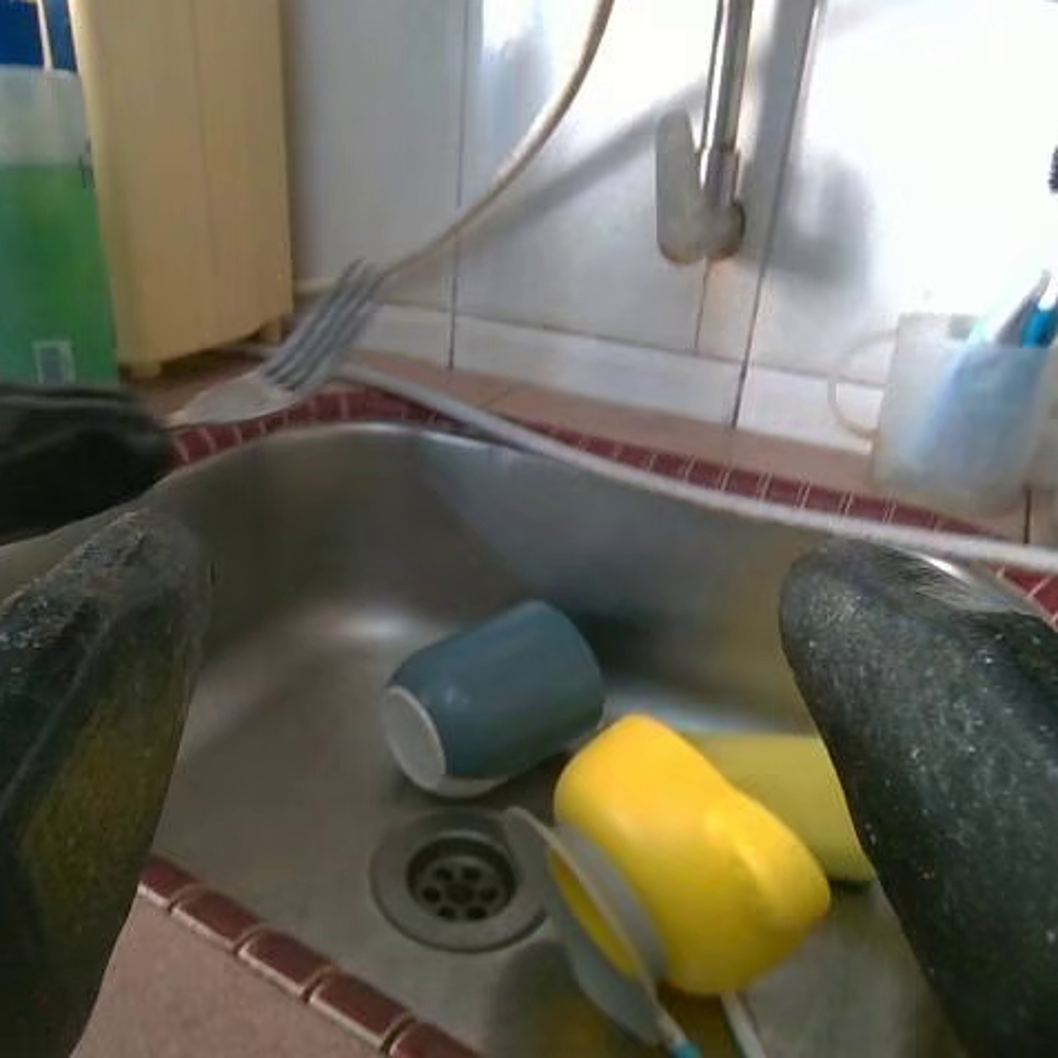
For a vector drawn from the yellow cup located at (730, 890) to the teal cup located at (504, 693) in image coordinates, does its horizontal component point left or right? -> left
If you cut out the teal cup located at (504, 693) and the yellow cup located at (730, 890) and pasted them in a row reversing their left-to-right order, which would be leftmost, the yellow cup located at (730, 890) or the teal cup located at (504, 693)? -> the yellow cup
